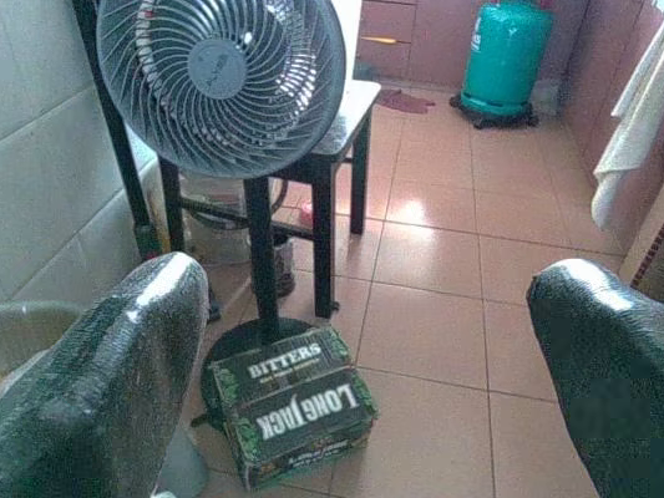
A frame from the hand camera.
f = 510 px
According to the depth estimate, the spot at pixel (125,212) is 104cm from the camera.
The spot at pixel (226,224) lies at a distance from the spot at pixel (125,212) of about 21cm.
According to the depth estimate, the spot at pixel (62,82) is 83cm from the camera.
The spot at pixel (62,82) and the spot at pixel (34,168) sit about 15cm from each other.
